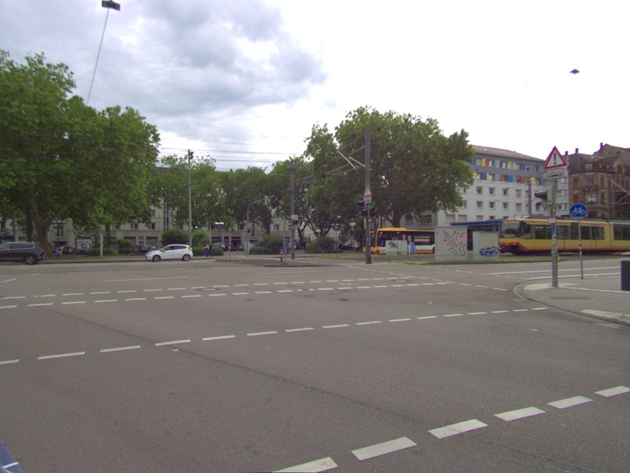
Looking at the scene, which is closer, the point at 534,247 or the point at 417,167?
the point at 534,247

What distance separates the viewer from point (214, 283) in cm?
1425

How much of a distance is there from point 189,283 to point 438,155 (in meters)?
46.7

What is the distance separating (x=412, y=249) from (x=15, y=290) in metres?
39.0

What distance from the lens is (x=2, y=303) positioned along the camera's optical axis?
9316mm

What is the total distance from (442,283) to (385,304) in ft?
19.6

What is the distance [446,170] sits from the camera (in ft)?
170

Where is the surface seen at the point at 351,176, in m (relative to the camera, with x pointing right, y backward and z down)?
(5.05, -55.65, -8.22)

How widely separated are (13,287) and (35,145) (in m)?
26.9

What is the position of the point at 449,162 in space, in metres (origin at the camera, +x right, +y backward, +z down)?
(18.06, -54.19, -9.68)

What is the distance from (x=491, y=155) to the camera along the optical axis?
82.1 metres

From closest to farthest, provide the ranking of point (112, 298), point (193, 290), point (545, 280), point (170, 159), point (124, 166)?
point (112, 298)
point (193, 290)
point (545, 280)
point (124, 166)
point (170, 159)

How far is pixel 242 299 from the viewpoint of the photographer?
1040 cm

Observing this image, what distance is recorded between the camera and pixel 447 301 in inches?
420

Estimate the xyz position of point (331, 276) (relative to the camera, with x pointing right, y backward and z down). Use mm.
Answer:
(686, -17125, 1703)

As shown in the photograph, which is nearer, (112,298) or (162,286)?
(112,298)

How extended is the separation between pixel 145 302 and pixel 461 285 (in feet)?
34.7

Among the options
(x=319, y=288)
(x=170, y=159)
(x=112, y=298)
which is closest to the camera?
(x=112, y=298)

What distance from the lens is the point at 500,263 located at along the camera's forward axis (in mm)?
24962

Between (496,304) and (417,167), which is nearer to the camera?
(496,304)

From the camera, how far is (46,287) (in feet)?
41.8

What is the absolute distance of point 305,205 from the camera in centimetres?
7669

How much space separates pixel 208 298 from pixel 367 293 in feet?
15.5
